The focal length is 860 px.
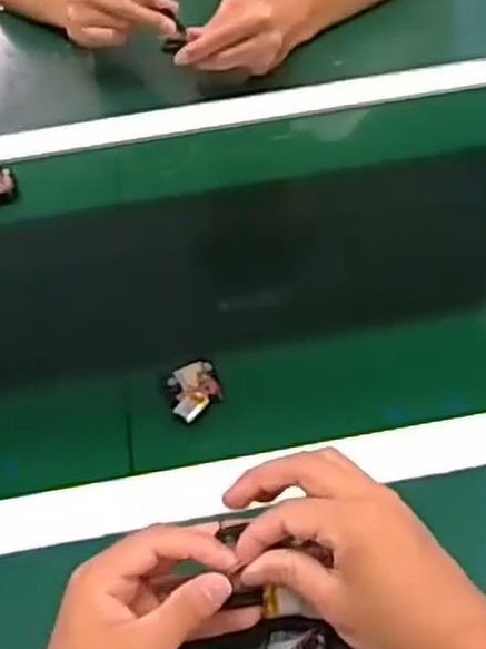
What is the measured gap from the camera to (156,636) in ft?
1.43

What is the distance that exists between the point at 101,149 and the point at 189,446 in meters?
0.37

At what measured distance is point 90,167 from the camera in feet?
2.78

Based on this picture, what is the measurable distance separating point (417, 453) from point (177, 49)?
1.652ft

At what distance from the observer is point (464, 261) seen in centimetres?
132.3

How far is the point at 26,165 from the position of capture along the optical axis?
831mm

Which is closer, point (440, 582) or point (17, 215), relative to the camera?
point (440, 582)

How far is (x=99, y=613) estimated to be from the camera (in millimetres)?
432

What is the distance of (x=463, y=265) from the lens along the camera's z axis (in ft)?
4.34

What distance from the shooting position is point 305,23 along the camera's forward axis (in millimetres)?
893

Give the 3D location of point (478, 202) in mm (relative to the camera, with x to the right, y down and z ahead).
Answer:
(354, -183, 1281)

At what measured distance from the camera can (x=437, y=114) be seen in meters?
1.25

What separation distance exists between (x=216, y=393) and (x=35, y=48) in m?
0.57

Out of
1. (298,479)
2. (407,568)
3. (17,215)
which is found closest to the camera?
(407,568)

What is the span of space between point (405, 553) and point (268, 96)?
62.6 centimetres

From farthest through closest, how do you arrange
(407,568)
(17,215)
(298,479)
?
(17,215) > (298,479) > (407,568)

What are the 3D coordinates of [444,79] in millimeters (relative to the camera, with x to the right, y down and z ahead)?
(207, -251, 885)

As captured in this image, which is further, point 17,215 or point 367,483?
point 17,215

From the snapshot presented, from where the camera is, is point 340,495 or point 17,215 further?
point 17,215

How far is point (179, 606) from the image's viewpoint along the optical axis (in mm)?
440

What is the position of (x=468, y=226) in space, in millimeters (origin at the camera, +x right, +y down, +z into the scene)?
(345, -149, 1304)

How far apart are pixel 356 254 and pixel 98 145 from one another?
62.3 cm
